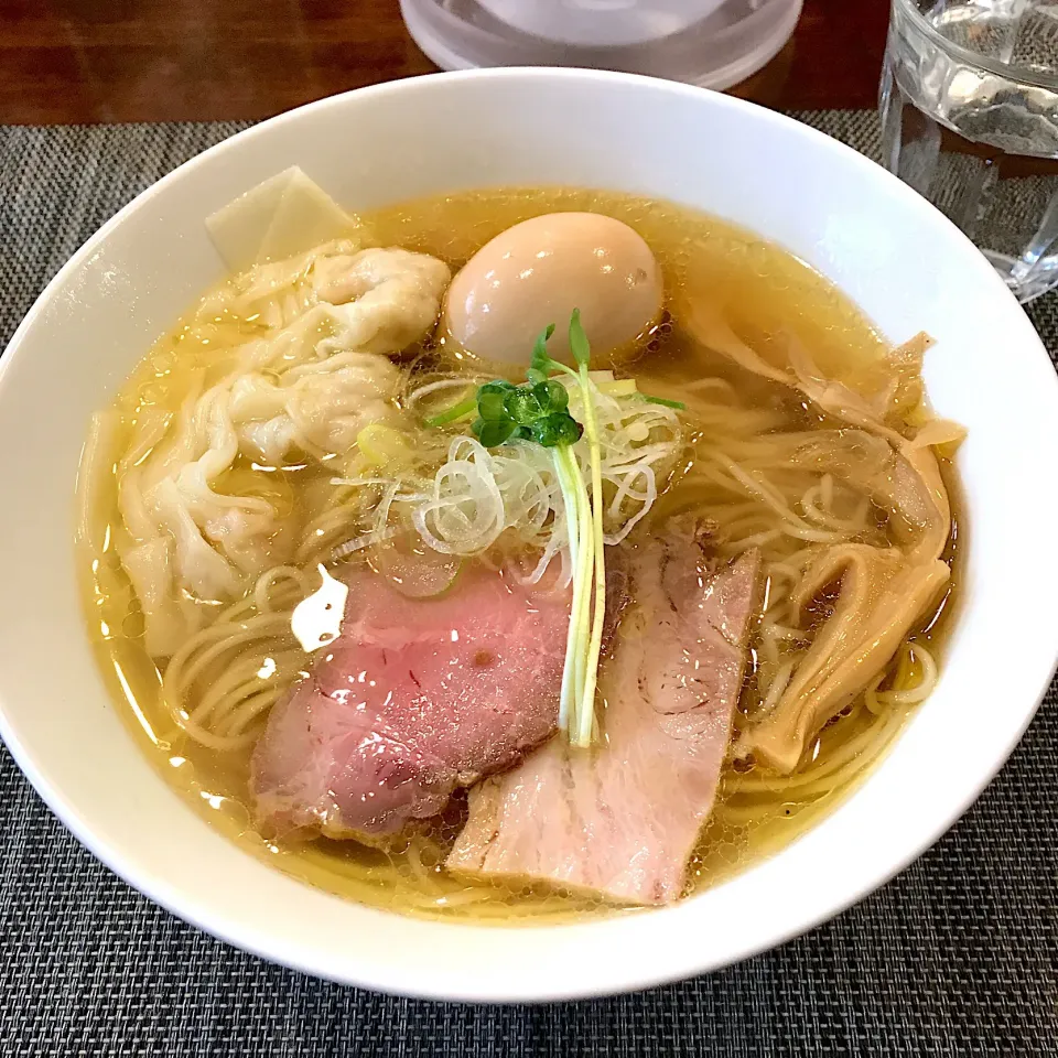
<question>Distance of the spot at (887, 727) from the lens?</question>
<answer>It's about 0.307 m away.</answer>
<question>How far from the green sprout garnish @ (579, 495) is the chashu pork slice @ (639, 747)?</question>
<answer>It's about 0.056 m.</answer>
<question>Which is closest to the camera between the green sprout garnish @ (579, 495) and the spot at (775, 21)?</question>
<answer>The nearer one is the green sprout garnish @ (579, 495).</answer>
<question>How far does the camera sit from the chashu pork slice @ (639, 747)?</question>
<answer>I'd estimate 0.308 m.</answer>
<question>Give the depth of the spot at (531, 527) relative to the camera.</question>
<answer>It's 0.327 m away.</answer>
